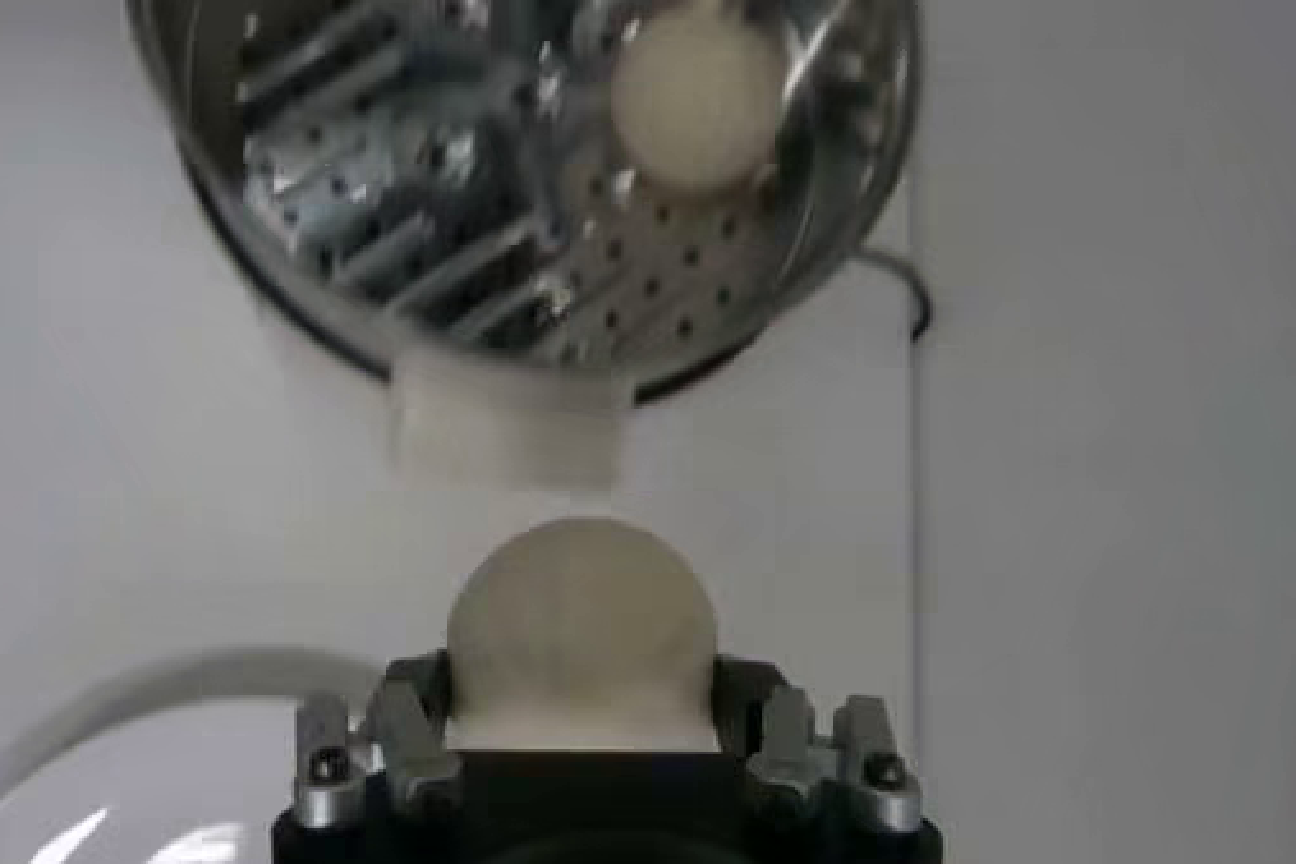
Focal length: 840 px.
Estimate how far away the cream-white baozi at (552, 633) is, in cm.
22.8
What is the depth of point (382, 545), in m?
0.472
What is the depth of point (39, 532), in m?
0.442
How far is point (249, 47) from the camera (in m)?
0.352
